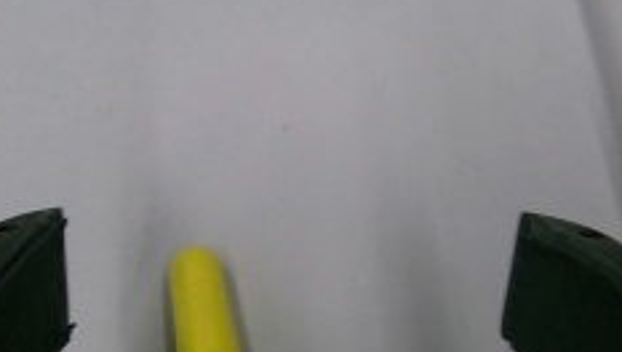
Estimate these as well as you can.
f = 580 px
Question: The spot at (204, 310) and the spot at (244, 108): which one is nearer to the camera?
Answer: The spot at (204, 310) is nearer.

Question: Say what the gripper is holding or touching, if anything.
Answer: nothing

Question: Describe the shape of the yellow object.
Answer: long rod with a rounded end

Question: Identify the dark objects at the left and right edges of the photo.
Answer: the gripper's fingers

